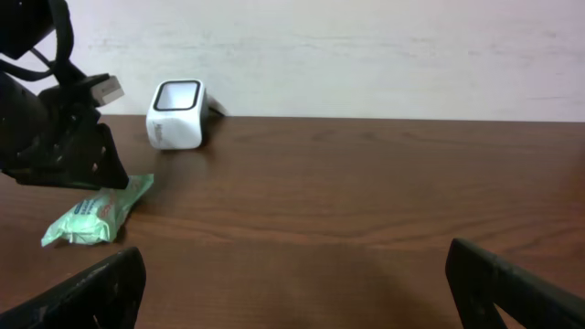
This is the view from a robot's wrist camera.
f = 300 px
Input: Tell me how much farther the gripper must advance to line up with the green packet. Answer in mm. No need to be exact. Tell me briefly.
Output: 176mm or so.
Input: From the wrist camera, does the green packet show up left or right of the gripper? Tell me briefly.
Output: My answer: left.
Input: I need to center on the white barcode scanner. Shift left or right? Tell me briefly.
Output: That's left.
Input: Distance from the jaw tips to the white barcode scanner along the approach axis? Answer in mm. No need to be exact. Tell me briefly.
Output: 385mm in the pointing direction.
